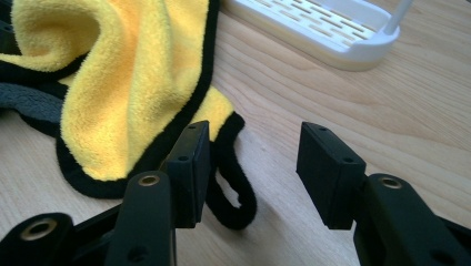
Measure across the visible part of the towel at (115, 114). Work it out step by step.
Actual size: about 13.0 cm
Opposite edges: (21, 114), (238, 114)
Apparent size = 238 - 21 = 217 px
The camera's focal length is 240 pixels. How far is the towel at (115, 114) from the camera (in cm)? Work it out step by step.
Distance = focal length * actual size / apparent size = 240 * 13.0 / 217 = 14.4 cm
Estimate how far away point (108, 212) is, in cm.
6.8
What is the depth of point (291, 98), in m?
0.172
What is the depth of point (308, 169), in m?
0.092
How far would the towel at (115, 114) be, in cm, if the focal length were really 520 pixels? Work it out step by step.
Distance = focal length * actual size / apparent size = 520 * 13.0 / 217 = 31.2 cm
